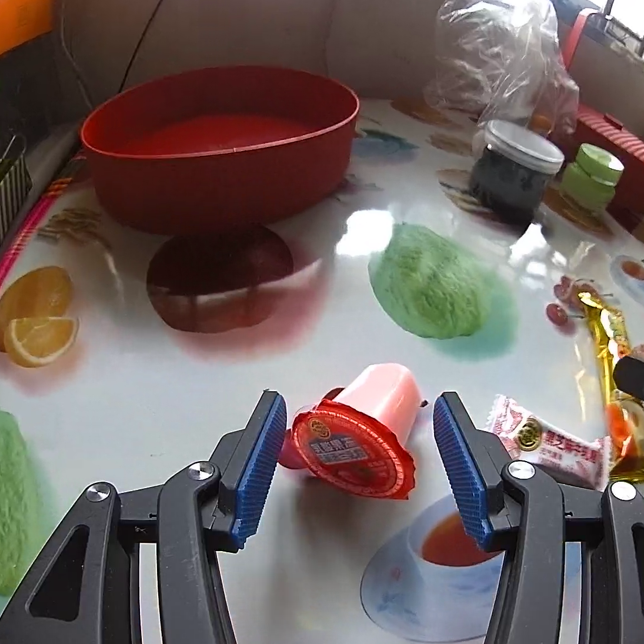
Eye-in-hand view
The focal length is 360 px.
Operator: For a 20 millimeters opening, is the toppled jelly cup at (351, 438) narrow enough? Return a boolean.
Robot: false
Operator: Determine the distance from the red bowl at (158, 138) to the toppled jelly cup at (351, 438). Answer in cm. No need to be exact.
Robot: approx 31 centimeters
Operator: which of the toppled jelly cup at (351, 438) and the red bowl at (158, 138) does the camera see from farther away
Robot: Looks like the red bowl.
